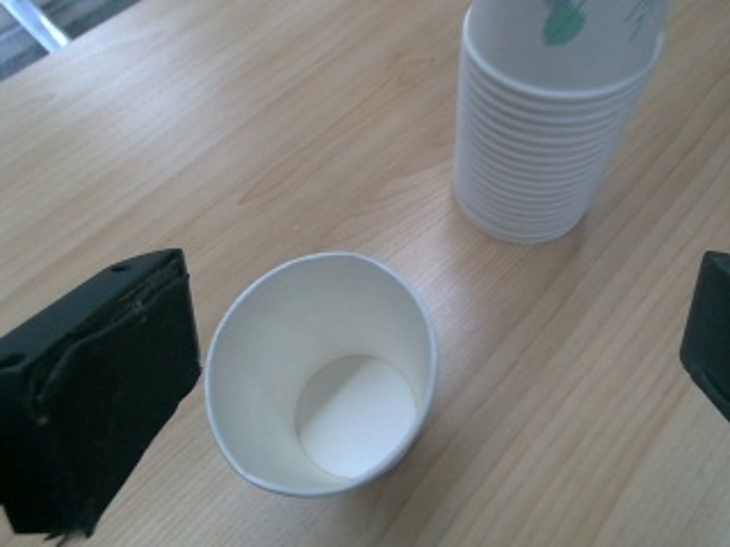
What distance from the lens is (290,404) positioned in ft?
0.73

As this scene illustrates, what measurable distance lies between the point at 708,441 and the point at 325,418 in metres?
0.16

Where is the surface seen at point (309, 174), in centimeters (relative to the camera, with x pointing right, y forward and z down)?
(-3.1, 28.8, -5.7)

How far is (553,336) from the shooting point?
0.734 ft

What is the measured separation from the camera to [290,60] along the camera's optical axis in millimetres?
336

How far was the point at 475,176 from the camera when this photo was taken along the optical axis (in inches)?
8.83

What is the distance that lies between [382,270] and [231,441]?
0.07m

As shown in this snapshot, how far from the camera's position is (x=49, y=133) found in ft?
1.08

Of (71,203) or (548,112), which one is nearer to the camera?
(548,112)

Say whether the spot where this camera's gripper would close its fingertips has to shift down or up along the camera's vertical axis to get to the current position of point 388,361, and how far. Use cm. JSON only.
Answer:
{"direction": "down", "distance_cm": 3.8}

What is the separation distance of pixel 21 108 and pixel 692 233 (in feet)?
1.36

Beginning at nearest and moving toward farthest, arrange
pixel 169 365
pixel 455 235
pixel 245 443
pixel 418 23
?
1. pixel 169 365
2. pixel 245 443
3. pixel 455 235
4. pixel 418 23

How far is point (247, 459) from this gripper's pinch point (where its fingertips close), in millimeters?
84

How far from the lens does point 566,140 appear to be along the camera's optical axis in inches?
7.07

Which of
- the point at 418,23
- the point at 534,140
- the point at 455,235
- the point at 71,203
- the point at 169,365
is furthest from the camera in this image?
the point at 418,23

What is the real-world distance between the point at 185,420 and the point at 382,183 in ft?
0.51

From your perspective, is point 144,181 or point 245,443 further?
point 144,181

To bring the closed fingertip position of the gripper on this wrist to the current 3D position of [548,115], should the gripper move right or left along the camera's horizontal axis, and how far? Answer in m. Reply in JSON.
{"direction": "right", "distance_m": 0.046}

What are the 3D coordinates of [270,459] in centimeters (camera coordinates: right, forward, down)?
(-3.1, 16.9, 6.2)

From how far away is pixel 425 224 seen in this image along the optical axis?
262 millimetres

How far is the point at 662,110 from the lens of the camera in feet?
0.91

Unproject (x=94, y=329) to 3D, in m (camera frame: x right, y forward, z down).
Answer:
(-0.036, 0.070, 0.008)

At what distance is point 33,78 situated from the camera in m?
0.36

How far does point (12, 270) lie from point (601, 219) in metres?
0.32

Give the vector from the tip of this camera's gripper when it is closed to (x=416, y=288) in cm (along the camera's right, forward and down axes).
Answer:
(0.6, 13.5, 0.5)

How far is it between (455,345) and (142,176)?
0.685ft
